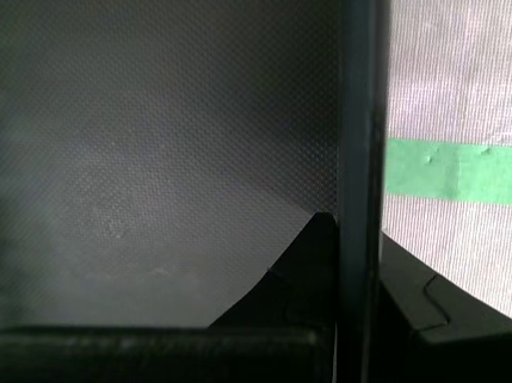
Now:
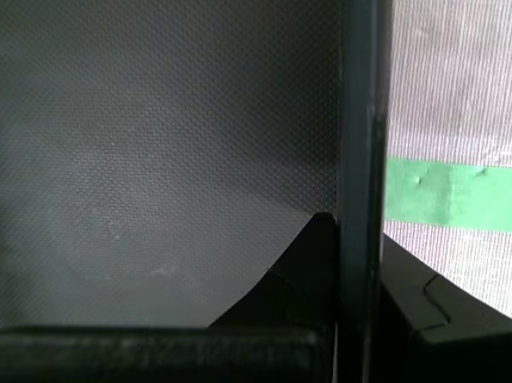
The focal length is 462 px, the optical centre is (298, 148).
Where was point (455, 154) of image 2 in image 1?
[462, 135]
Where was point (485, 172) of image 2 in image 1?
[489, 151]
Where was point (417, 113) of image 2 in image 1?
[427, 99]
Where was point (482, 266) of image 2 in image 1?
[487, 236]
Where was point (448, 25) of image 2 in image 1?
[454, 19]
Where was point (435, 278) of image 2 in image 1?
on the gripper
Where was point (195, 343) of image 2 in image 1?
on the gripper
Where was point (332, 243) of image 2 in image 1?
on the gripper
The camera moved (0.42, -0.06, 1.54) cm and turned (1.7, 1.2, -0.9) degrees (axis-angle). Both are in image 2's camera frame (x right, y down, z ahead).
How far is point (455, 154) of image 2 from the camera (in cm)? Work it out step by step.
Match in image 1: (462, 135)
Lens distortion: small
Without the rotation = (462, 135) rotated by (-1.7, -1.2, 0.9) degrees = (451, 151)
Disparity in x = 451 - 455 = -4 px, too small to triangulate
Depth: about 12.9 cm
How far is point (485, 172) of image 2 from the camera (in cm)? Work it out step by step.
Match in image 1: (489, 151)
Lens distortion: small
Without the rotation = (489, 151) rotated by (-1.7, -1.2, 0.9) degrees = (478, 168)
Disparity in x = 478 - 485 = -7 px, too small to triangulate
Depth: about 12.9 cm
